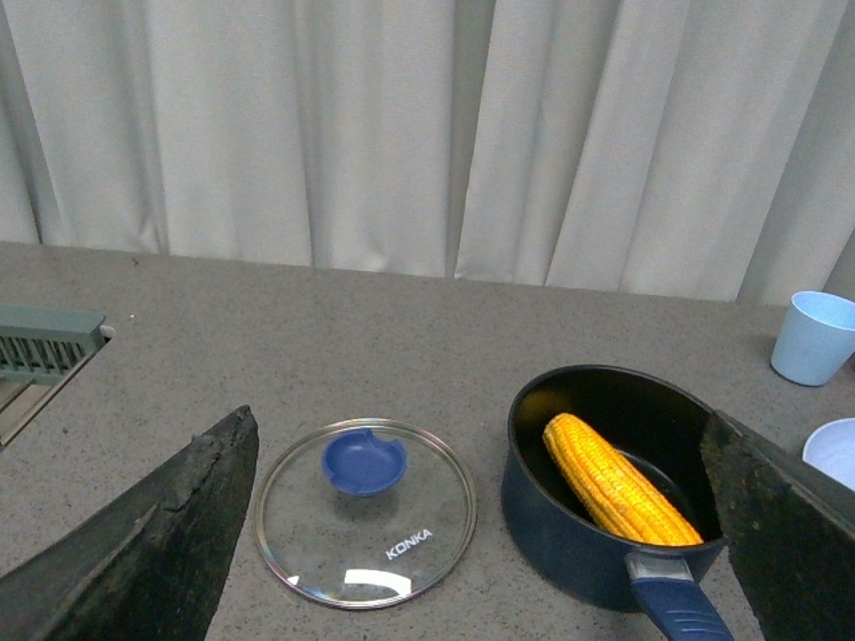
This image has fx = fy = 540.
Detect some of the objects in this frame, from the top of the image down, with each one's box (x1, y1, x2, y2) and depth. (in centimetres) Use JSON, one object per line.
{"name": "light blue cup", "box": [771, 291, 855, 386], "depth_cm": 54.7}
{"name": "gray-green dish rack", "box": [0, 304, 106, 450], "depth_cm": 60.3}
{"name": "dark blue pot", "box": [501, 366, 725, 612], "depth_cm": 43.2}
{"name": "yellow corn cob", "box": [544, 414, 703, 546], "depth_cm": 36.3}
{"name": "glass pot lid", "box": [255, 418, 476, 609], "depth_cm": 40.6}
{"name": "white plate", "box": [803, 418, 855, 491], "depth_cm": 47.9}

